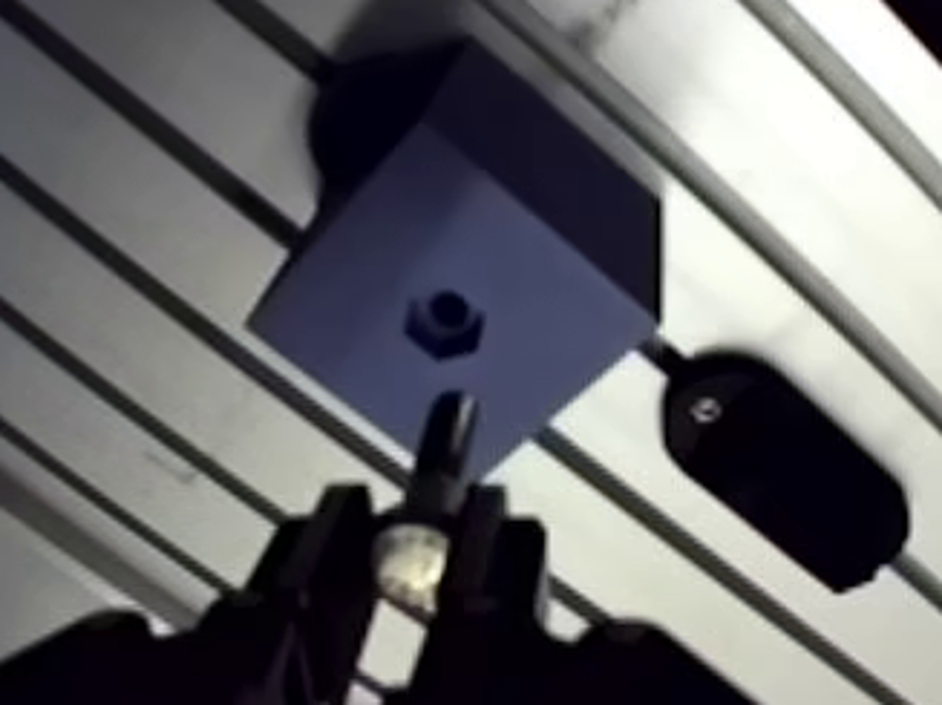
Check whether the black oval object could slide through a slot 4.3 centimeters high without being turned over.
Yes

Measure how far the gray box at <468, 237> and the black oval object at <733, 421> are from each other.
Around 12.8 centimeters, point to point.

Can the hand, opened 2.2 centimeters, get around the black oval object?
No

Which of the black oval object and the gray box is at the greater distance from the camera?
The black oval object is deeper.

